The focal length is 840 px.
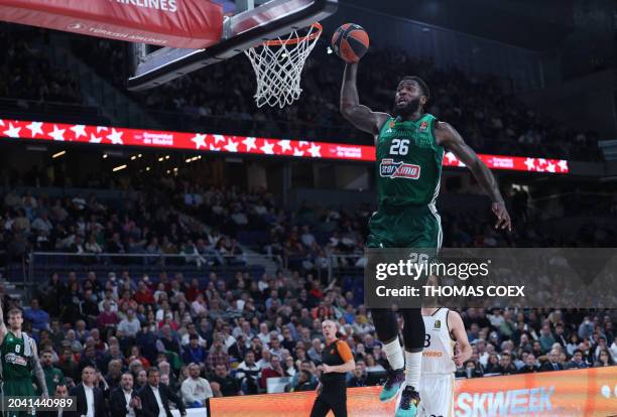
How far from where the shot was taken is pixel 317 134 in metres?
24.1

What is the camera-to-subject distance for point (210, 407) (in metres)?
10.3

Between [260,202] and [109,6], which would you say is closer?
[109,6]

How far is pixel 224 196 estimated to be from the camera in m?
24.5

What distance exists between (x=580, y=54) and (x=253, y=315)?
2461 cm

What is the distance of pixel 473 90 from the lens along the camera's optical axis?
32.5m

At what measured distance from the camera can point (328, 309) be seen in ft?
59.4

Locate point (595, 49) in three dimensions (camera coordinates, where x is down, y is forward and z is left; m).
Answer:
(-6.70, 35.66, -12.11)

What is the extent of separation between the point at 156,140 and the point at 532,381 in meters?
12.1

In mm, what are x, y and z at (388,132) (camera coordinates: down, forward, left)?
(-512, 5684, -539)

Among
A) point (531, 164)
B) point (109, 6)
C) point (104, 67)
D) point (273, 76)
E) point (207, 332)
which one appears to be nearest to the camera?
point (109, 6)

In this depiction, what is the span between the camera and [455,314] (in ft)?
30.9

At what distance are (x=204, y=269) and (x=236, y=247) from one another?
1.81m

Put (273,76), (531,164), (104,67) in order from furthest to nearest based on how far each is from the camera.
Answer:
(531,164), (104,67), (273,76)

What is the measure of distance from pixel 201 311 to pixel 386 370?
4042mm

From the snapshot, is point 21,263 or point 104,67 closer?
point 21,263

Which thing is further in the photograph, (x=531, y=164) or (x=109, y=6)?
(x=531, y=164)

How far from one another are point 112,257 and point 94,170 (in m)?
7.02

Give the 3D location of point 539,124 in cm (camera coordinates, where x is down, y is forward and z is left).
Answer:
(-316, 3172, -869)

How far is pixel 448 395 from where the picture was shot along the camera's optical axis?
361 inches

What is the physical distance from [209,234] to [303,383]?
9.88m

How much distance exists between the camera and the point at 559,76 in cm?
3841

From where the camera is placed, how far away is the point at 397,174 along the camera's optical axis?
219 inches
